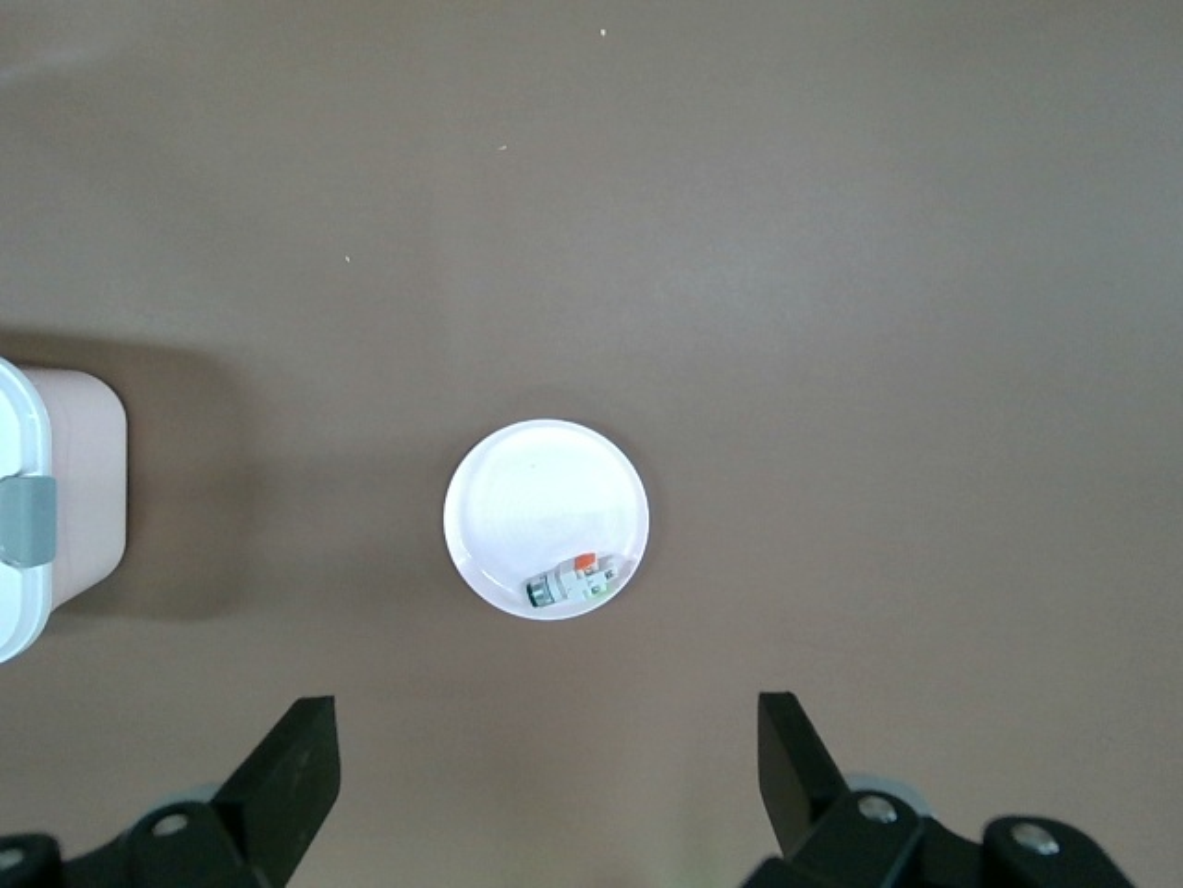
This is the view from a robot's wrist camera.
I'm curious how wide the plate is.
[A] 72 millimetres [B] 184 millimetres [C] 45 millimetres [D] 115 millimetres
[B]
